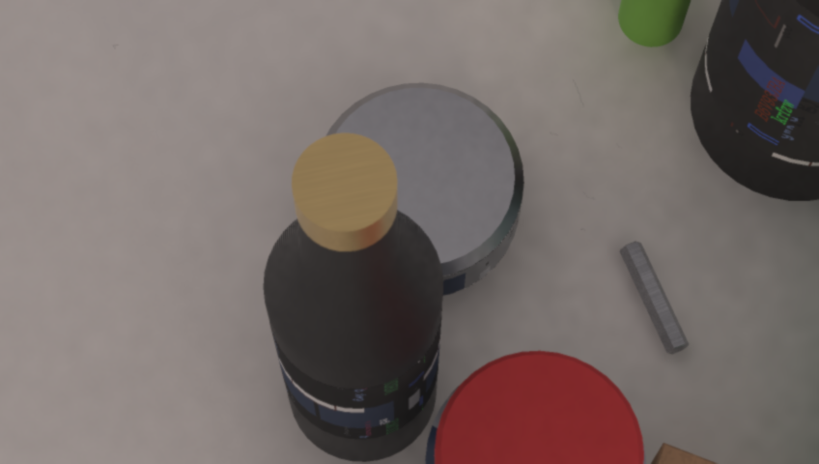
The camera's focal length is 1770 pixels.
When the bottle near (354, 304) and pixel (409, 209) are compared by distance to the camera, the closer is the bottle near (354, 304).
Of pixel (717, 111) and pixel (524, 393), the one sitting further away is pixel (717, 111).
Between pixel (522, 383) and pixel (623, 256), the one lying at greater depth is pixel (623, 256).
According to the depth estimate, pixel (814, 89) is 64.7 centimetres from the camera.
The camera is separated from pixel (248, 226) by 74.2 centimetres.
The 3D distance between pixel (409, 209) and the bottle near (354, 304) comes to 16.1 centimetres.
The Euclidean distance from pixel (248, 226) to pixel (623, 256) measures 15.7 centimetres.
